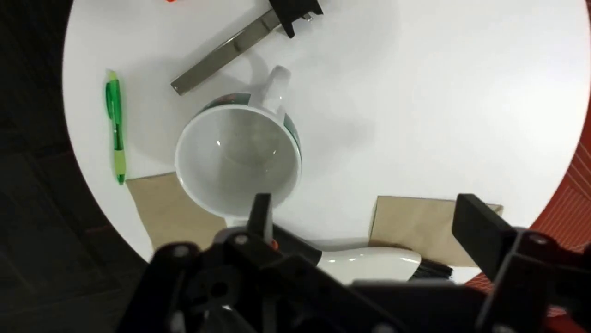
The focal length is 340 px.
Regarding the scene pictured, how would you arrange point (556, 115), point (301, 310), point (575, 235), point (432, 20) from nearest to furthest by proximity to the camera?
point (301, 310), point (432, 20), point (556, 115), point (575, 235)

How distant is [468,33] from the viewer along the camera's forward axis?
0.35m

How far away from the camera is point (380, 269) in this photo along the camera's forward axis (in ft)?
1.48

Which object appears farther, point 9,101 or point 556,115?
point 9,101

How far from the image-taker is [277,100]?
12.20 inches

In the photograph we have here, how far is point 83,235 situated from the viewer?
52.02 inches

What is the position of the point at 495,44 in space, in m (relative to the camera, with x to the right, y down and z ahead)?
(0.210, -0.131, 0.359)

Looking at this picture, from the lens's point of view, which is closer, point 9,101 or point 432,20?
point 432,20

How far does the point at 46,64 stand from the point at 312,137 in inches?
41.04

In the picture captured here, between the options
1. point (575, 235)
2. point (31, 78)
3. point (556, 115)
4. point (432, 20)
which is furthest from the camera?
point (31, 78)

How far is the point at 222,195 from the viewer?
0.36 metres

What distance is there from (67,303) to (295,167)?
1644mm

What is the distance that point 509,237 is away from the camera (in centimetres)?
12.3

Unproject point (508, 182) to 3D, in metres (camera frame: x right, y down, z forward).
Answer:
(0.267, 0.018, 0.430)

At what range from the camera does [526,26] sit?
0.35m

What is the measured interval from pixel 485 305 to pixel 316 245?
15.82 inches

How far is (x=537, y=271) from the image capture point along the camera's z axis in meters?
0.09

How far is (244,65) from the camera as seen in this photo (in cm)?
36.5

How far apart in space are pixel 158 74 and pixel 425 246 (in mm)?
401

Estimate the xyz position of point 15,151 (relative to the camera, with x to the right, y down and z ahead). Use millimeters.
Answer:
(-961, -57, 1157)

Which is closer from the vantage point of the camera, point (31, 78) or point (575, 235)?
point (575, 235)

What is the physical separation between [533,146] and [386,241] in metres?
0.21
